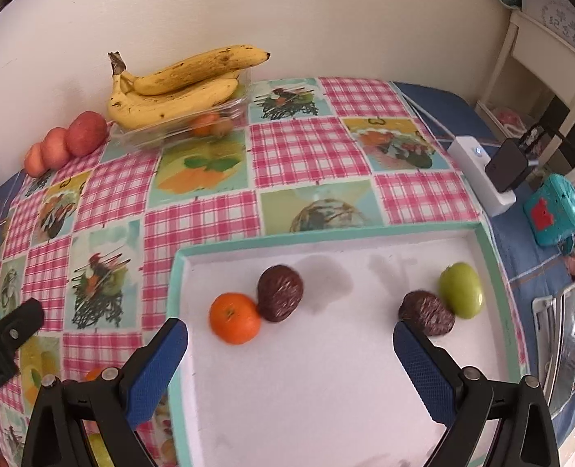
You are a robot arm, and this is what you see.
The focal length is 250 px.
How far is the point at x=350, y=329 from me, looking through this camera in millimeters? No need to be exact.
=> 180 millimeters.
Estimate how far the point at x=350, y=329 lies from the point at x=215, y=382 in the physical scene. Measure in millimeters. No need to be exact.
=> 113 millimeters.
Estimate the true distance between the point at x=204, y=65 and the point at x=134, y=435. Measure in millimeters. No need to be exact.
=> 324 millimeters.
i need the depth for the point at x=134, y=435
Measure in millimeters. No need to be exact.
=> 38 millimeters.
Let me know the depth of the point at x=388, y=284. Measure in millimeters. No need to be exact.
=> 196 millimeters.
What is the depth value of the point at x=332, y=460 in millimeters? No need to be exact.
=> 128 millimeters.
